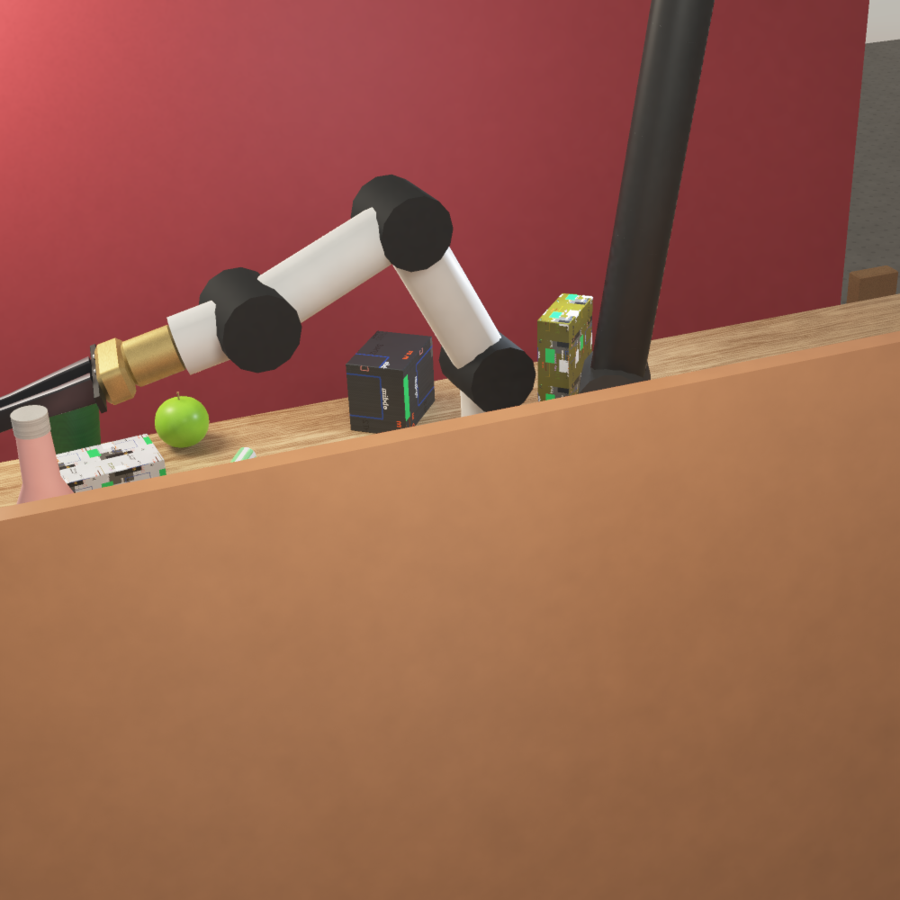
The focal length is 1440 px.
How far does the camera sit from the surface at (359, 410)?
Options: 1.8m | 1.0m
Answer: 1.8m
In the actual world, the surface at (291, 288) is how far from the surface at (372, 742)?
Options: 0.2m | 0.4m
Answer: 0.4m
How distant is the box at (391, 382) from the surface at (462, 392)?
Options: 0.1m | 0.6m | 0.4m | 0.2m
Answer: 0.2m
Please tell me whether the surface at (501, 41) or the box at (391, 382) is farther from the camera.
Options: the box at (391, 382) | the surface at (501, 41)
Answer: the surface at (501, 41)
how far apart the surface at (359, 410) and the surface at (13, 447)
Options: 0.6m | 0.4m
Answer: 0.6m
